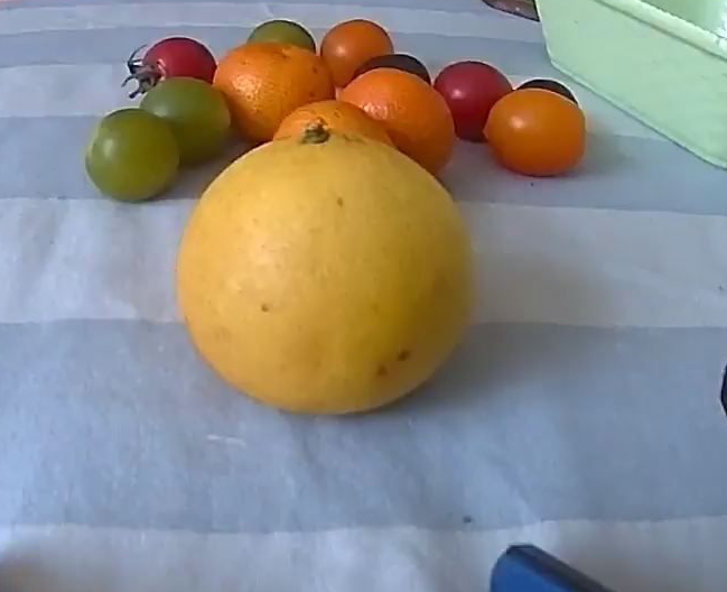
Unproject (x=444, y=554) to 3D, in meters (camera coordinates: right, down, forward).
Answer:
(0.017, 0.050, 0.157)

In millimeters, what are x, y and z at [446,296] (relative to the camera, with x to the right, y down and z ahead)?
(17, 0, 167)

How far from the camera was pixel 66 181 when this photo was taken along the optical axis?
0.839 feet

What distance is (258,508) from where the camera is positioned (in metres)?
0.161

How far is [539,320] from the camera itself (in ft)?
0.725

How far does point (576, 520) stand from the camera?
0.549 feet

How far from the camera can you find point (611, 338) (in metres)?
0.218

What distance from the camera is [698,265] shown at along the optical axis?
254 mm

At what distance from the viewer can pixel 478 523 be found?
0.164 m

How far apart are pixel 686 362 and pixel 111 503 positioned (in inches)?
5.93

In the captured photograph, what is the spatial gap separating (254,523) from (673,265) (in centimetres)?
16.1

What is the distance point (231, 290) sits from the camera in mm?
159

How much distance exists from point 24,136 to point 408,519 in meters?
0.203

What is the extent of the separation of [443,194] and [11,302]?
0.373ft

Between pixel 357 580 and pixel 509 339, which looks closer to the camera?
pixel 357 580

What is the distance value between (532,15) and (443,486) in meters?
0.398

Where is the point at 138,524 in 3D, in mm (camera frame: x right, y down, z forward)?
(-43, 44, 154)

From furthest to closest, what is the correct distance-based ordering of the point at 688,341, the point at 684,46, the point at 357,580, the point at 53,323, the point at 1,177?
the point at 684,46 > the point at 1,177 > the point at 688,341 > the point at 53,323 > the point at 357,580

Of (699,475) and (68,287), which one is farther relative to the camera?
(68,287)

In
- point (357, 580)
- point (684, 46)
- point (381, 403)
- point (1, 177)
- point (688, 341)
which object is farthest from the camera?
point (684, 46)

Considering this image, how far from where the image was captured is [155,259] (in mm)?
224

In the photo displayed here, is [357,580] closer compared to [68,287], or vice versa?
[357,580]

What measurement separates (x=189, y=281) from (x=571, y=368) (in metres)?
0.098
